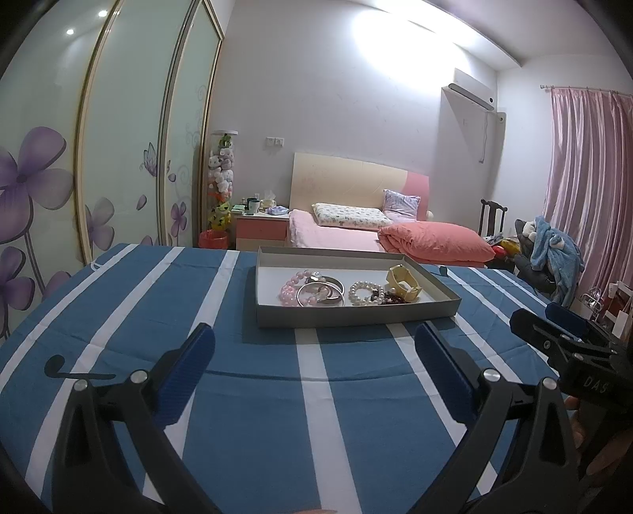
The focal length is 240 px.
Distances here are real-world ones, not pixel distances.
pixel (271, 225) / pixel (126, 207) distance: 122.6 cm
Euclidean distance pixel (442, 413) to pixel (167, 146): 169.0 cm
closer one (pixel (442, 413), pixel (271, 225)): pixel (442, 413)
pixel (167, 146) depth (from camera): 119.4 cm
